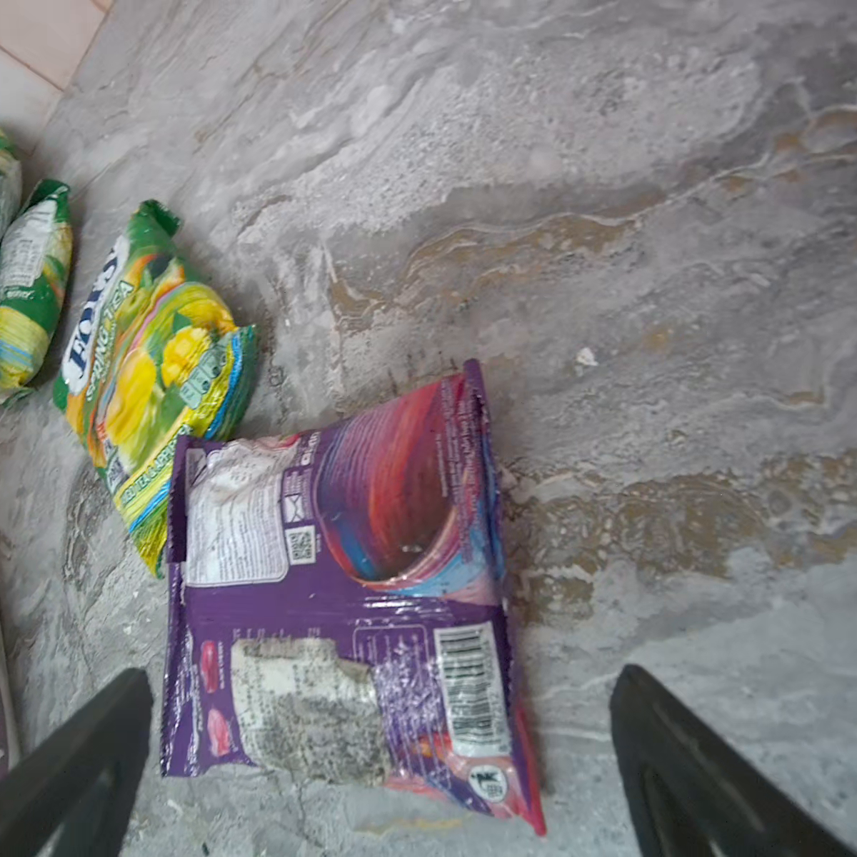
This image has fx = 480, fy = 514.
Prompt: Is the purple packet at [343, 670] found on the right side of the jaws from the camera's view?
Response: no

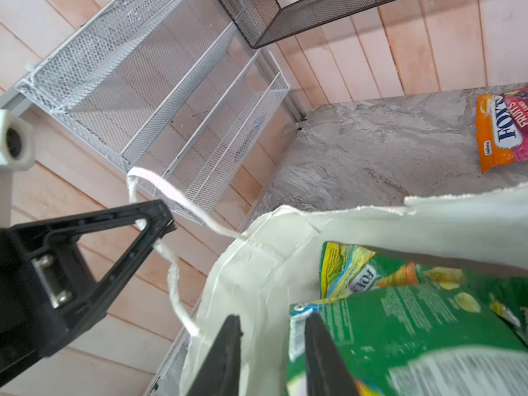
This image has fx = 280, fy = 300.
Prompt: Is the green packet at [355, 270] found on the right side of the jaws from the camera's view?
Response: yes

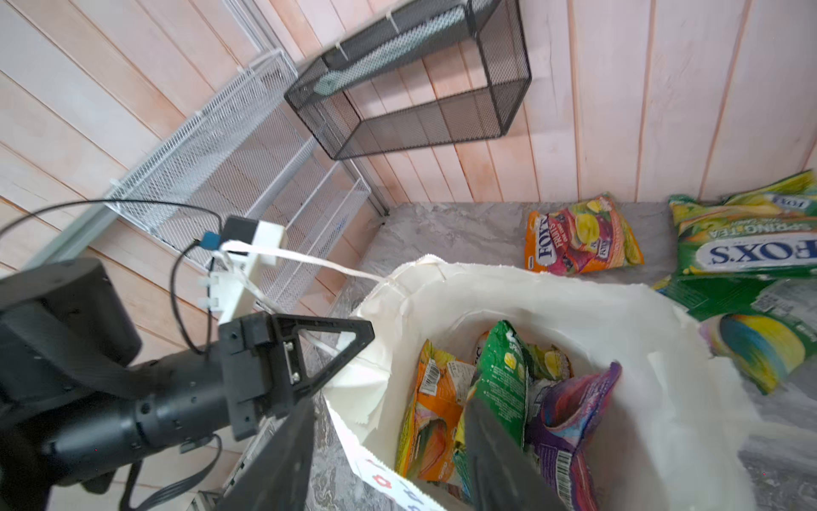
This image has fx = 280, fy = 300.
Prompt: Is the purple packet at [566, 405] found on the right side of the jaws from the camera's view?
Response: yes

